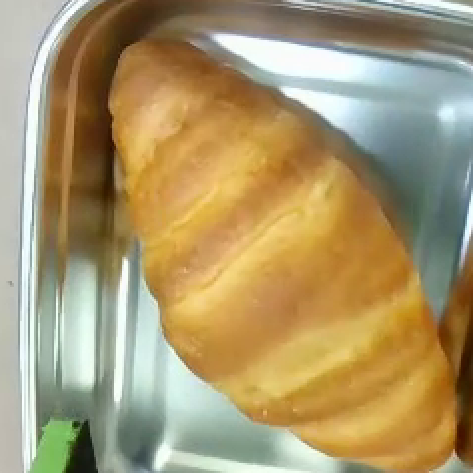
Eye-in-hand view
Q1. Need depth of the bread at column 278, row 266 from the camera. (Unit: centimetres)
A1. 17.3

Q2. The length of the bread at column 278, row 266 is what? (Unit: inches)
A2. 4.6

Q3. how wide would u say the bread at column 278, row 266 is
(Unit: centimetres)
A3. 6.2

